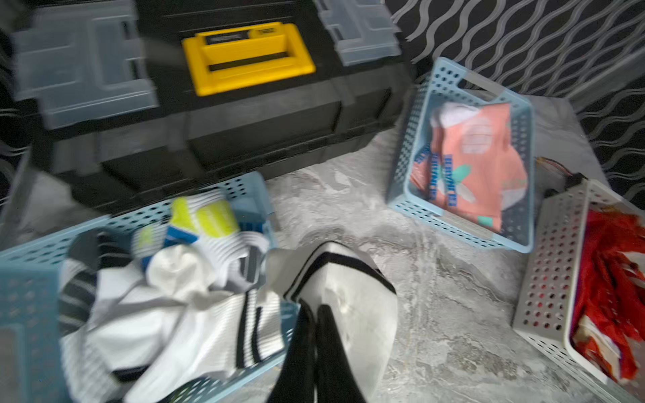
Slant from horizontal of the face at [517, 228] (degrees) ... 90 degrees
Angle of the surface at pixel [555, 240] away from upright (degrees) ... 4 degrees
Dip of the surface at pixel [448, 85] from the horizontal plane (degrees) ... 83 degrees
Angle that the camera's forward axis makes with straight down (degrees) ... 21 degrees
